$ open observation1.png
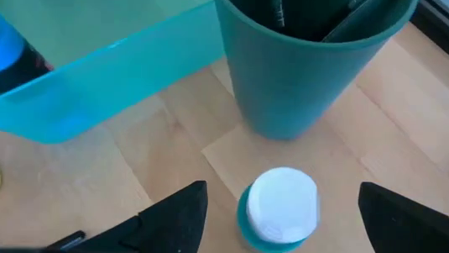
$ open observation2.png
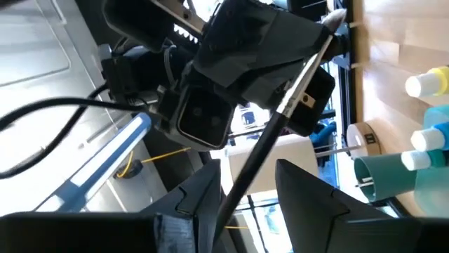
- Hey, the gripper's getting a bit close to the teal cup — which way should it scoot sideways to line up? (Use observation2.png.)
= right
